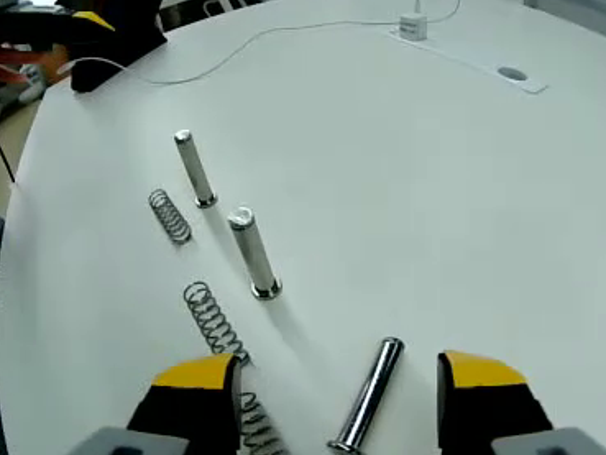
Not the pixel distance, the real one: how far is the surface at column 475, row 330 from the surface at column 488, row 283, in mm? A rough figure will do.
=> 32
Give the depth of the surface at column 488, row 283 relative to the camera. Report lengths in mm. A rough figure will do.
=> 170
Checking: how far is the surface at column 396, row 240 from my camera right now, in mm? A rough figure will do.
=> 201
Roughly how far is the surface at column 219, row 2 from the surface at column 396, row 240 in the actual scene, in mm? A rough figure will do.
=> 2340
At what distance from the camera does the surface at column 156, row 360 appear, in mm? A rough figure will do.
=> 166
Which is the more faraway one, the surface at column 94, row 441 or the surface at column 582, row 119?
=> surface at column 582, row 119
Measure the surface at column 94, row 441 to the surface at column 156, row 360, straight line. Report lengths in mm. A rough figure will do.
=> 116
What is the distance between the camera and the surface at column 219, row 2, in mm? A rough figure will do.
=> 1898
